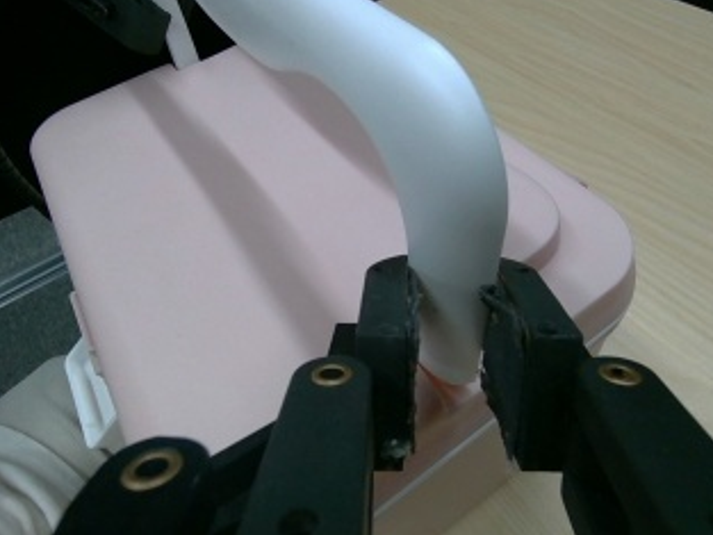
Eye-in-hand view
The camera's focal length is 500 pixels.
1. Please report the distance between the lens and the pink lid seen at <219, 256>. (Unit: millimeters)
168 millimetres
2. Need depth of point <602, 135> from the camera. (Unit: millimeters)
370 millimetres
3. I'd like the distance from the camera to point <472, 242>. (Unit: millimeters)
87 millimetres
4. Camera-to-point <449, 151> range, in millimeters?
80 millimetres
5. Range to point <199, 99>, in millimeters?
223 millimetres
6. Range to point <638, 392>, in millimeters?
63 millimetres
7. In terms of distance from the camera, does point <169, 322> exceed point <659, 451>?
yes
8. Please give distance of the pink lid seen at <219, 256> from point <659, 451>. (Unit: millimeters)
142 millimetres
